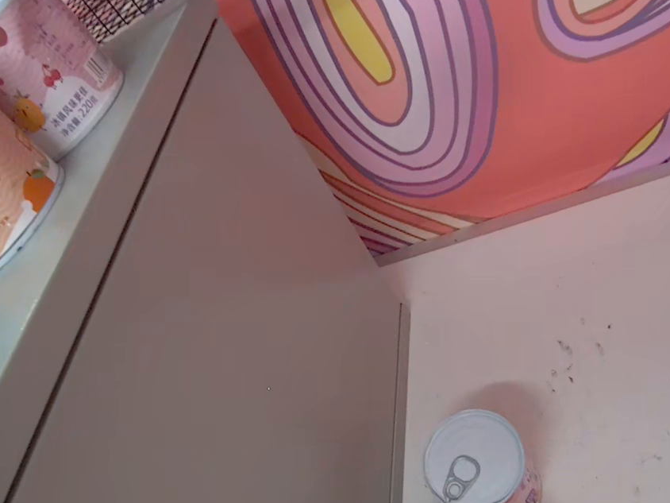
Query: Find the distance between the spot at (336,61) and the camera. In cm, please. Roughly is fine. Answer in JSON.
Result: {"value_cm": 54}
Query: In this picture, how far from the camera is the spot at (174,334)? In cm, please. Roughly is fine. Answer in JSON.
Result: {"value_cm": 26}
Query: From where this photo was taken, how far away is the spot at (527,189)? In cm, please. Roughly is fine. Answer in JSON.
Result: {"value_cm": 61}
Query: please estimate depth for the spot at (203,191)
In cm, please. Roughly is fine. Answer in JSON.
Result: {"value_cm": 31}
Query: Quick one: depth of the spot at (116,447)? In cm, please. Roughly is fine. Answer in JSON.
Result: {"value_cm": 21}
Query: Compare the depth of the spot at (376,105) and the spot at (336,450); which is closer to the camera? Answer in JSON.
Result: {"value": "spot at (336,450)"}
